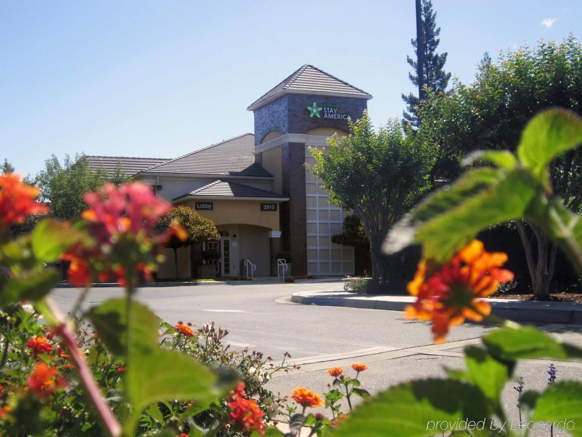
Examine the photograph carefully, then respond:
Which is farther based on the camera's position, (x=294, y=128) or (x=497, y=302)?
(x=294, y=128)

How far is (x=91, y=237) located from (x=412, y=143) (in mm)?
18480

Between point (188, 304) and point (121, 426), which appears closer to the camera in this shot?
point (121, 426)

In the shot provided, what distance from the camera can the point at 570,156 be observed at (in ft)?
40.5

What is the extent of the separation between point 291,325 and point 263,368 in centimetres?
632

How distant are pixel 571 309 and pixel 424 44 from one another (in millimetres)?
33074

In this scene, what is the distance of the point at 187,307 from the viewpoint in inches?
533

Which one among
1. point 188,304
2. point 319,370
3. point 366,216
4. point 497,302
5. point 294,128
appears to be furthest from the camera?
point 294,128

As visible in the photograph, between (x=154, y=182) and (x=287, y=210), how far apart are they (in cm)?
700

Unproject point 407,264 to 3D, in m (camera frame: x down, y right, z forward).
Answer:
(1.28, 3.29, 16.34)

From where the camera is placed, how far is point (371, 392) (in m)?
5.27

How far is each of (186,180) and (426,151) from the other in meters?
15.7

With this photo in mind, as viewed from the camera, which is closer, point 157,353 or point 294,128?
point 157,353

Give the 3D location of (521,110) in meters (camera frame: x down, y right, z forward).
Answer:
(-2.25, 4.78, 12.05)

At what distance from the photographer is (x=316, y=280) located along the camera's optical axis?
87.0 ft

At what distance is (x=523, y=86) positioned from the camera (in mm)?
12008

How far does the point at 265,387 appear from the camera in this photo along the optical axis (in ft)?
18.7

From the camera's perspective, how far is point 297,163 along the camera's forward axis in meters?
30.2

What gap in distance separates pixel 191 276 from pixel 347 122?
37.7 feet

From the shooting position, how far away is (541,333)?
21.8 inches

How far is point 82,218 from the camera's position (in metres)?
0.55

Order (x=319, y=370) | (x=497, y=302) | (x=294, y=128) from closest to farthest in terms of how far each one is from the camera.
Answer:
(x=319, y=370) < (x=497, y=302) < (x=294, y=128)

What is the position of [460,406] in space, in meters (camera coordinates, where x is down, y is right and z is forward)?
(0.20, 0.18, 0.62)
